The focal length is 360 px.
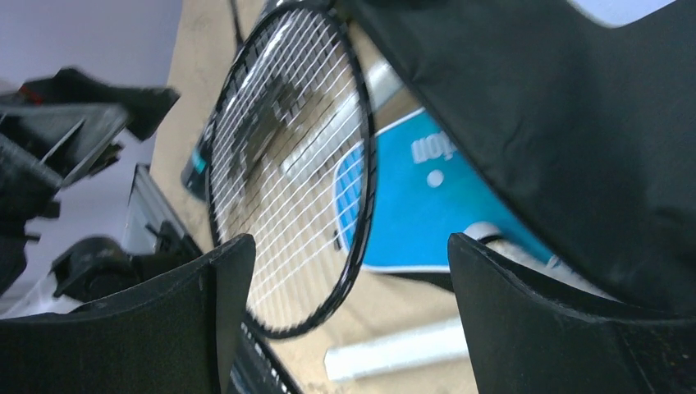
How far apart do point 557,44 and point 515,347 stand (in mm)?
138

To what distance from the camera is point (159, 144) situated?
647 millimetres

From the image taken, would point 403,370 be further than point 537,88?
Yes

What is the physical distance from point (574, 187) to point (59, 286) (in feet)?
1.753

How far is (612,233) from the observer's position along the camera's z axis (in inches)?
5.63

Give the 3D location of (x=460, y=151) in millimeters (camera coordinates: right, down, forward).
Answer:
(55, -27, 187)

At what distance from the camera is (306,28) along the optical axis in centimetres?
25.1

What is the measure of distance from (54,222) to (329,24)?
0.723m

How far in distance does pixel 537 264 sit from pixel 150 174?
0.697 meters

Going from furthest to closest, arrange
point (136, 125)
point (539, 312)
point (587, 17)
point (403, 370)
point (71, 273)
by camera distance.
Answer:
point (71, 273) → point (136, 125) → point (403, 370) → point (587, 17) → point (539, 312)

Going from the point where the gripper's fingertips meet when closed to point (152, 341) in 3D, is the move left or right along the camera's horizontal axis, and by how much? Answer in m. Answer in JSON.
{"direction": "left", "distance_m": 0.041}

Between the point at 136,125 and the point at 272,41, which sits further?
the point at 136,125

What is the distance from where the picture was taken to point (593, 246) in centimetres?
14.8

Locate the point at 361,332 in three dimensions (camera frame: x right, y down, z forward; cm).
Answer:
(0.6, 11.2, 30.8)

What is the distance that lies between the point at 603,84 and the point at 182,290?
173 mm

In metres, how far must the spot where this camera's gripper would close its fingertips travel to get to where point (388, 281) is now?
0.150

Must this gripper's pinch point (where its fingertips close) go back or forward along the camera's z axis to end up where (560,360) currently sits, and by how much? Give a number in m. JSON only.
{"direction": "back", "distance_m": 0.081}

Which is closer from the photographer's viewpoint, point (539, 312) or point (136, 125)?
point (539, 312)

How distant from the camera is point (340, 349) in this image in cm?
29.7

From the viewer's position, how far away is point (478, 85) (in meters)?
0.181

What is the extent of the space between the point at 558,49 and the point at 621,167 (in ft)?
0.195

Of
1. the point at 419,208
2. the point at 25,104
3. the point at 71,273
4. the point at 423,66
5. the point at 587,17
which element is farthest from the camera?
the point at 71,273

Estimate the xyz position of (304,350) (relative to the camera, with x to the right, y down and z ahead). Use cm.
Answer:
(-5.1, 15.0, 36.0)

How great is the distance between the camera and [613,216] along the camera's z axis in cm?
14.3

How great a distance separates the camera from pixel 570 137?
0.155 meters

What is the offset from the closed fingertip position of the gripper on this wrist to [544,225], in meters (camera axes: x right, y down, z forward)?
(0.088, -0.005, 0.011)

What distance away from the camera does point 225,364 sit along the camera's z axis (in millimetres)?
115
